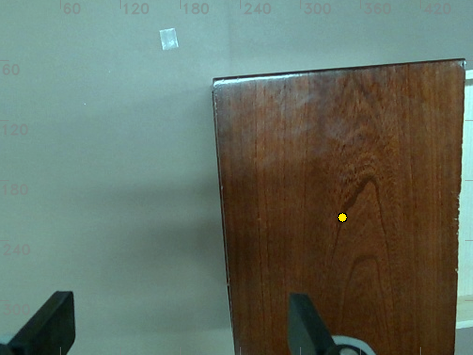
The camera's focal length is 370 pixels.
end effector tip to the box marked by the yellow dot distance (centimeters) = 27.5
